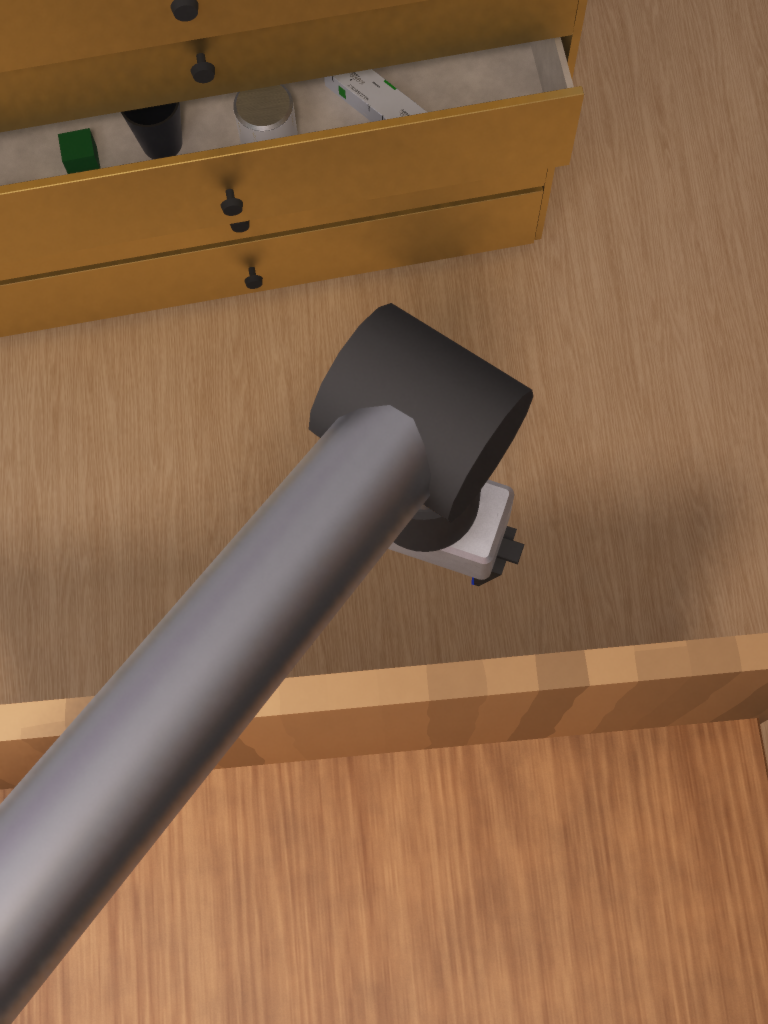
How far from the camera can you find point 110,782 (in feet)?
1.48

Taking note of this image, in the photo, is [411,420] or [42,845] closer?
[42,845]

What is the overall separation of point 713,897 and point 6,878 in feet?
1.95

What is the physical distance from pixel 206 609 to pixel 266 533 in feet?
0.13

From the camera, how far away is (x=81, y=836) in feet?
1.45

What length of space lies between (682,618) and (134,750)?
5.019 ft

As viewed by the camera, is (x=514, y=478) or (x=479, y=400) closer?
(x=479, y=400)

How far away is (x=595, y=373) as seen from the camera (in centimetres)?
201.1

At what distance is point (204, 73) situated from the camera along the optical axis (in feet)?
4.84

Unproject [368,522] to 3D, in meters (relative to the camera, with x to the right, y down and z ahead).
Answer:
(-0.006, 0.004, 0.519)

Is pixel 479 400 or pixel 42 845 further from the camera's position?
pixel 479 400

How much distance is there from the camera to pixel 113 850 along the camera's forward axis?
44.9 centimetres

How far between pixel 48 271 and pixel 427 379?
145.1 centimetres

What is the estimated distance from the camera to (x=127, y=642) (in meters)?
1.90

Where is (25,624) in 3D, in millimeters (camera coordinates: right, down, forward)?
(-518, 163, 1911)

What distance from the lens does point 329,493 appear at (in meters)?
0.52

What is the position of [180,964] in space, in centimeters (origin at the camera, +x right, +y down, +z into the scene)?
(-13.6, 30.3, 88.6)

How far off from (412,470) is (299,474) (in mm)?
46

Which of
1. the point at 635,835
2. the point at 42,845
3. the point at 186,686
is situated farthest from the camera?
the point at 635,835

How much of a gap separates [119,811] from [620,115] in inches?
75.23

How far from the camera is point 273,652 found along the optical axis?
49.1 centimetres

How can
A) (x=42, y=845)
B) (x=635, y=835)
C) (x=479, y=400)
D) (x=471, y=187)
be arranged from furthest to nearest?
1. (x=471, y=187)
2. (x=635, y=835)
3. (x=479, y=400)
4. (x=42, y=845)

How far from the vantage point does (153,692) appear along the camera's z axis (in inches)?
18.44
